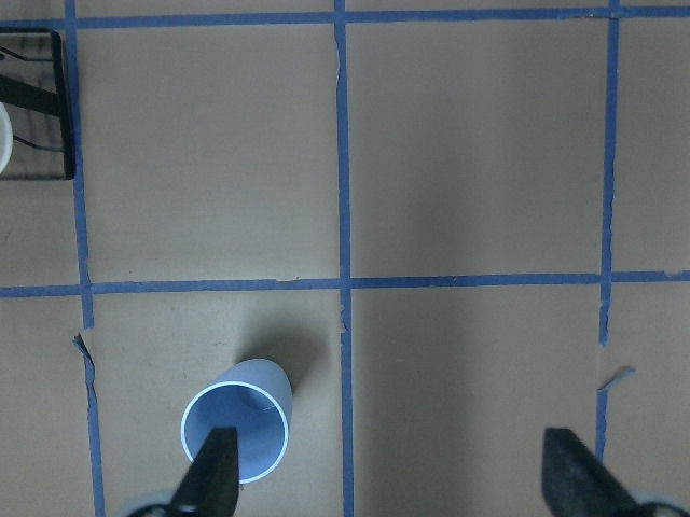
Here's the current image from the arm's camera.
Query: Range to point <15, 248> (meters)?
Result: 0.464
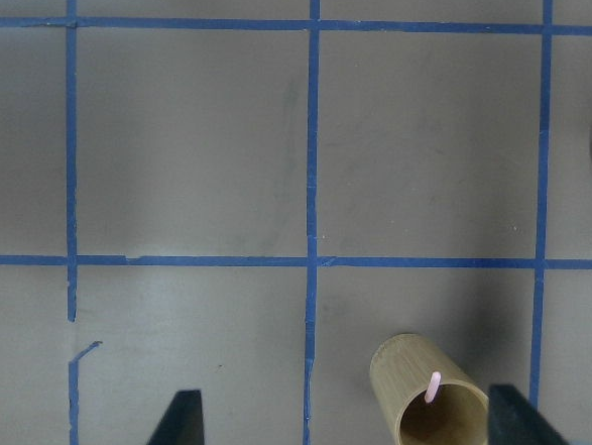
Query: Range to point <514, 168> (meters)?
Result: 0.479
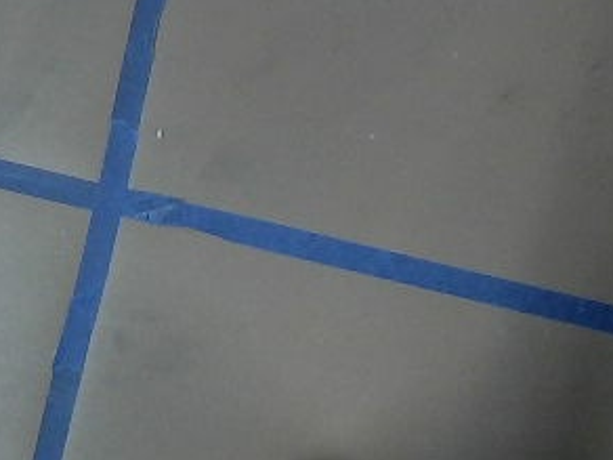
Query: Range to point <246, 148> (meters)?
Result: 0.334
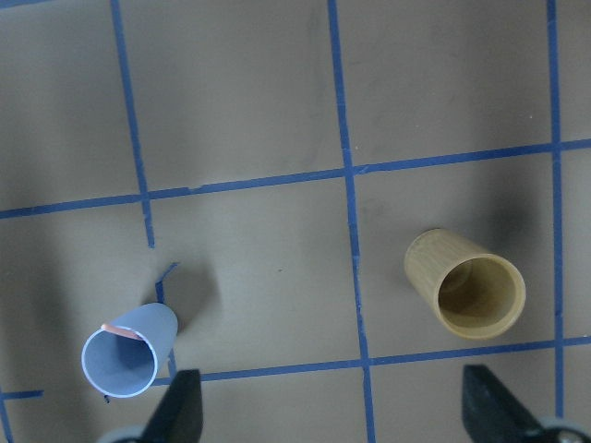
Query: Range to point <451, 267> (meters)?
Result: 0.390
